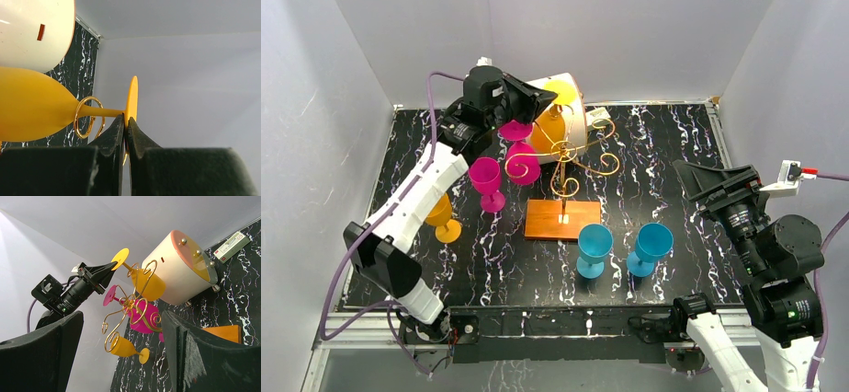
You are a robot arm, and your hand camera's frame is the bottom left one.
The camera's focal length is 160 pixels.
| the small card at column 231, row 245 width estimate | 6.1 cm |
